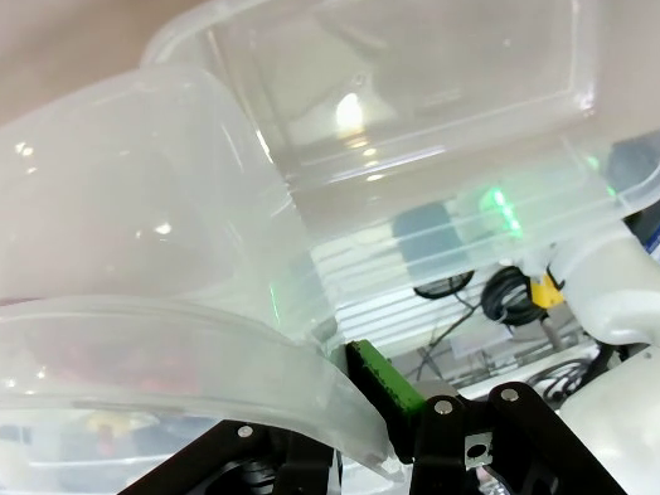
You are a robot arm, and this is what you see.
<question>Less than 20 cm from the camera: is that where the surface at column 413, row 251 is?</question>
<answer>No.</answer>
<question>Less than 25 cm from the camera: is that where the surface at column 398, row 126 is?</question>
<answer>No.</answer>
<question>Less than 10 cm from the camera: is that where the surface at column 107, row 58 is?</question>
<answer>No.</answer>
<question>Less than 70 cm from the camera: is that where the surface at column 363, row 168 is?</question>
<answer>Yes.</answer>
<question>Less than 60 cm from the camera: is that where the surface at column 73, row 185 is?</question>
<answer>Yes.</answer>
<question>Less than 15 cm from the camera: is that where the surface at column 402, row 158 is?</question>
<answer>No.</answer>
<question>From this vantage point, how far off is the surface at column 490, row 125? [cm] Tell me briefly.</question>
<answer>Close to 33.9 cm.</answer>
